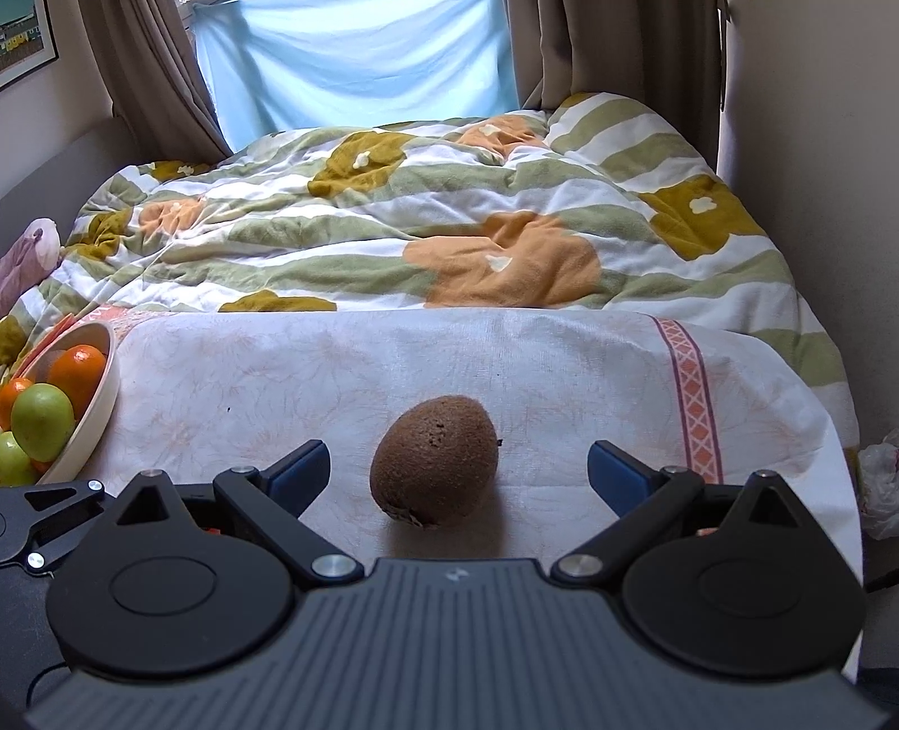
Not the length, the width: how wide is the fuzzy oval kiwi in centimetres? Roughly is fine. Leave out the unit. 5
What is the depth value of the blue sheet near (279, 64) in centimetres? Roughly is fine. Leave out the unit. 116
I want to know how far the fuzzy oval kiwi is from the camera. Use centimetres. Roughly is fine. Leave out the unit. 15
